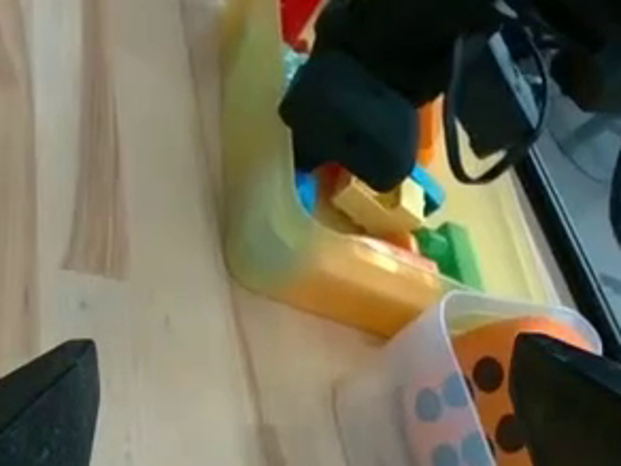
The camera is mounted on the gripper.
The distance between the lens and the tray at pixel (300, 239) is 32.1 centimetres.
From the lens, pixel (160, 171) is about 35.8 centimetres away.
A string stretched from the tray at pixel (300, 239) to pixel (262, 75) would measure 10.2 centimetres.
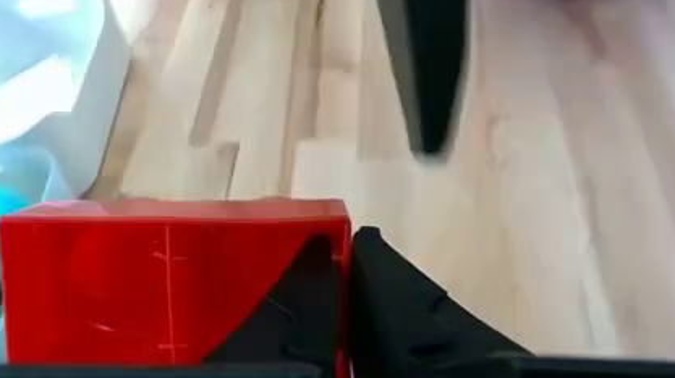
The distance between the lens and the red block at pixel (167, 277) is 9.8 centimetres.
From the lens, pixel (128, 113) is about 42.3 centimetres away.
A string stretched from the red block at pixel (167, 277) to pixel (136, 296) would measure 0.7 centimetres.
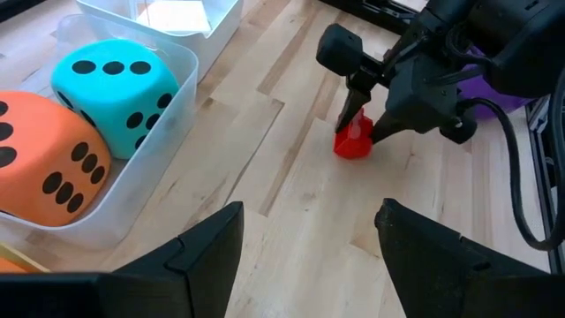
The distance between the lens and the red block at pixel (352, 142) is 33.0 centimetres.
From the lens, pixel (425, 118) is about 23.3 centimetres away.
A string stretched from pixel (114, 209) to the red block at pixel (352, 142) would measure 24.3 centimetres.
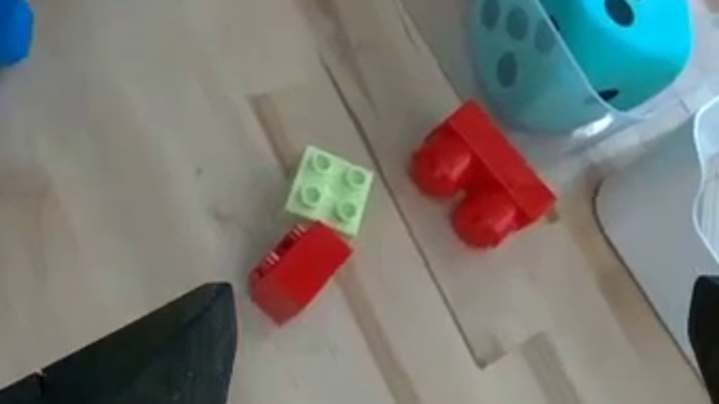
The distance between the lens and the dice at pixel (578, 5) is 29.8 centimetres.
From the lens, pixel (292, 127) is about 31.8 centimetres away.
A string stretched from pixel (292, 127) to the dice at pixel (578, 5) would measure 13.9 centimetres.
